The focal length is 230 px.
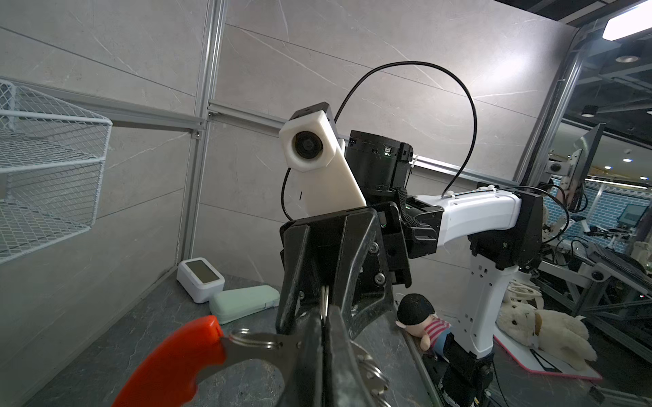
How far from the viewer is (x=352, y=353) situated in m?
0.070

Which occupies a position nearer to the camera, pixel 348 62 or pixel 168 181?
pixel 168 181

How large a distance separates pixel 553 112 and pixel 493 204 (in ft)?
1.937

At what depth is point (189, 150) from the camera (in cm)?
67.3

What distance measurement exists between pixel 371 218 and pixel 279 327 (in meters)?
0.084

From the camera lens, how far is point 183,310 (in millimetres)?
555

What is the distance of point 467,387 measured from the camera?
1.566ft

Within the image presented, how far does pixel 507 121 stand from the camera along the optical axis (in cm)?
71.8

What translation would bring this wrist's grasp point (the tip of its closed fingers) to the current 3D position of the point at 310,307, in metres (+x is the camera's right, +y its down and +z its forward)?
(-0.009, 0.023, 0.063)

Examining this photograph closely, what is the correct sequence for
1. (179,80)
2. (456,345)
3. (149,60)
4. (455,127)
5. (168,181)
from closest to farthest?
(149,60) → (456,345) → (179,80) → (168,181) → (455,127)

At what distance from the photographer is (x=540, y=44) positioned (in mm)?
678

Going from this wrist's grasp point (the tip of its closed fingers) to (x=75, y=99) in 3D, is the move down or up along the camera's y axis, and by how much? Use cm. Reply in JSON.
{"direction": "up", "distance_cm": 16.9}

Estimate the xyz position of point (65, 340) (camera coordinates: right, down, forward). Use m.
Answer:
(-0.459, 0.244, 0.403)

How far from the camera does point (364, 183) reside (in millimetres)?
240

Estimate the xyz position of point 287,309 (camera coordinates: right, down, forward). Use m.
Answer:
(-0.019, 0.055, 0.115)

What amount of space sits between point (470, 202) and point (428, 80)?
0.490 meters

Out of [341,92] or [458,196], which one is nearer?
[458,196]

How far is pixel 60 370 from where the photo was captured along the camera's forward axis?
0.382 metres

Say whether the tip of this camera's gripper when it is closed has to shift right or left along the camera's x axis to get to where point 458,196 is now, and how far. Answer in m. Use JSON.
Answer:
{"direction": "right", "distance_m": 0.219}

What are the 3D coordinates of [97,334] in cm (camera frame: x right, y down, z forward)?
(-44.9, 26.2, 45.0)

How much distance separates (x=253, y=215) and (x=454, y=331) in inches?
24.19

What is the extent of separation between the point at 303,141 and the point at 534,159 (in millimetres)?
866

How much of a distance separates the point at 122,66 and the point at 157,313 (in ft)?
1.601

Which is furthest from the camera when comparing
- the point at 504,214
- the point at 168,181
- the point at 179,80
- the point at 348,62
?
the point at 348,62

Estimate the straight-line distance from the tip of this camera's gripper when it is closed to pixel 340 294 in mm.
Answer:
21

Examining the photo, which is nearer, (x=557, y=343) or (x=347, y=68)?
(x=347, y=68)

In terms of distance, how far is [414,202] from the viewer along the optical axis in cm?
32.6
